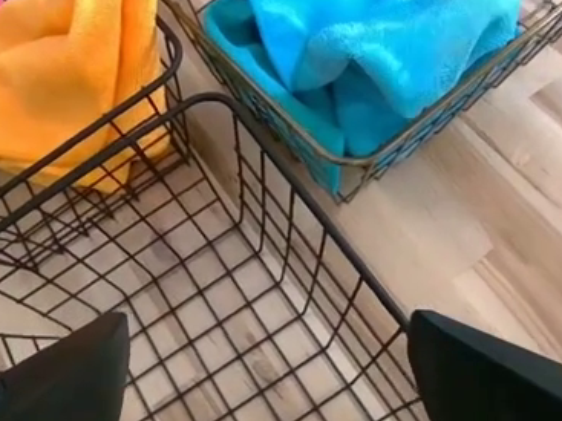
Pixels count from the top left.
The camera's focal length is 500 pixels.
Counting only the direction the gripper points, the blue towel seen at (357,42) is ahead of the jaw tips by 20.6 cm.
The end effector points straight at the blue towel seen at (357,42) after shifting 6.5 cm right and 6.7 cm up.
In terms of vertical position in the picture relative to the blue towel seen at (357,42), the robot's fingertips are further down.
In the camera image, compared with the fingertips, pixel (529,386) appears lower.
